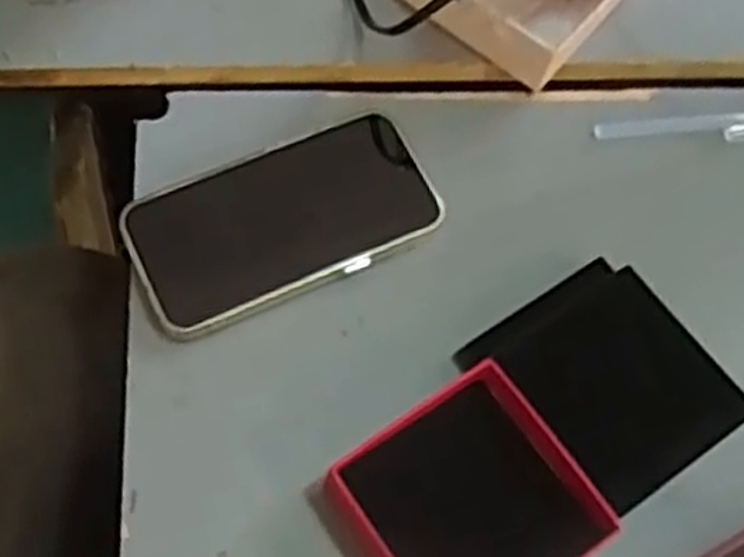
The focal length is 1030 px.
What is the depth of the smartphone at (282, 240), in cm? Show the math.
Opposite edges: (137, 279), (419, 166)
Actual size across the line of sight ≈ 14.8 cm
Size in pixels = √((419 − 137)² + (279 − 166)²) = 304 px
Distance from the camera = focal length × actual size / size in pixels = 1030 × 14.8 / 304 = 50.1 cm
